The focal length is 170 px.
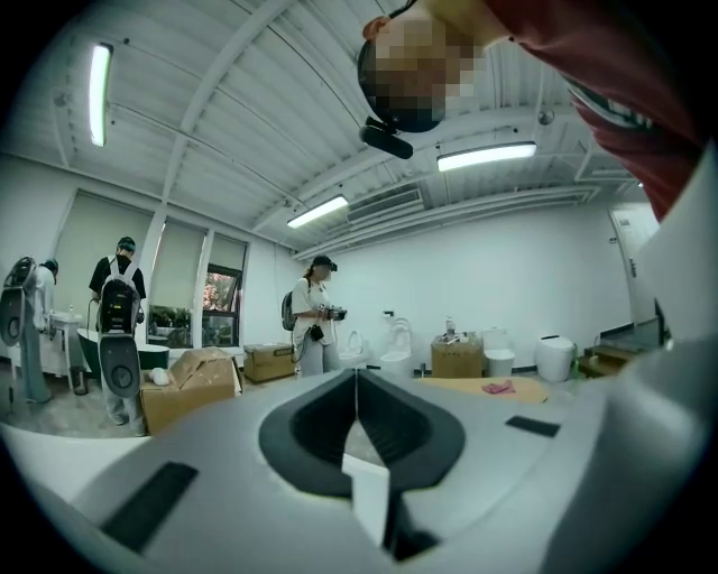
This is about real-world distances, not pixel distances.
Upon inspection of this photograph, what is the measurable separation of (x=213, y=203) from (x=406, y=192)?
3.147 meters

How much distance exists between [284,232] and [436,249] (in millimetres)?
3070

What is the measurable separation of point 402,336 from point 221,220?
3.677 m

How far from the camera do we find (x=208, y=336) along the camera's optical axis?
7.879 feet

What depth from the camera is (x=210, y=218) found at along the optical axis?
2.378 metres

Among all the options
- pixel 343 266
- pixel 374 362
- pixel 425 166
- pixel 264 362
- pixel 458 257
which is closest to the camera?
pixel 425 166

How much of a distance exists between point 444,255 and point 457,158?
61.32 inches

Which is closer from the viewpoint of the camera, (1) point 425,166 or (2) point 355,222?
(1) point 425,166

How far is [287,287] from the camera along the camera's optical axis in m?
3.733

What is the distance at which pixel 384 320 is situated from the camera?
9.951ft

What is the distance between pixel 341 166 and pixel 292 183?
0.812 metres

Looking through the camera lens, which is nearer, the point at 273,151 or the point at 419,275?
the point at 273,151

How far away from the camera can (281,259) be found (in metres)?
3.685

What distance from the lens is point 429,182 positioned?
216.8 centimetres

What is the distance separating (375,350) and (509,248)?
112.80 inches

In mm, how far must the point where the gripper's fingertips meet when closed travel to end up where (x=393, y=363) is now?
2200

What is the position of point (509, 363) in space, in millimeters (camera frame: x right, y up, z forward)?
(1754, -890, 1472)

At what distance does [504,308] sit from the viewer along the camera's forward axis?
2.046 metres

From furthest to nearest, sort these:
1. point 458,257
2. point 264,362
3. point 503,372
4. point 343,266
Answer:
point 343,266
point 458,257
point 264,362
point 503,372

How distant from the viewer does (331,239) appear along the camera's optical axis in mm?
3436

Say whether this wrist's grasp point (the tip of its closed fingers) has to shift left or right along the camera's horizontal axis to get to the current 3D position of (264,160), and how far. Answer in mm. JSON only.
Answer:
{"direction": "left", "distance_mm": 1194}

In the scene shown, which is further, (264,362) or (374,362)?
(374,362)

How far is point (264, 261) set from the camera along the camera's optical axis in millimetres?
3331

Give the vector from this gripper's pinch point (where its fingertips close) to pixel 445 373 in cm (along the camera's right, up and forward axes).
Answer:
(99.5, -94.3, 158.2)

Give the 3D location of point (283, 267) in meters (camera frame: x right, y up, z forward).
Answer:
(-1.730, 0.456, 3.711)

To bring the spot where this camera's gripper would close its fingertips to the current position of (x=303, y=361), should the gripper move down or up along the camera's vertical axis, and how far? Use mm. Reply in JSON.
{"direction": "down", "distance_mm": 576}

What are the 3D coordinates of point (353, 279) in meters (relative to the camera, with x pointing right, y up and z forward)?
(-0.089, 0.153, 3.490)
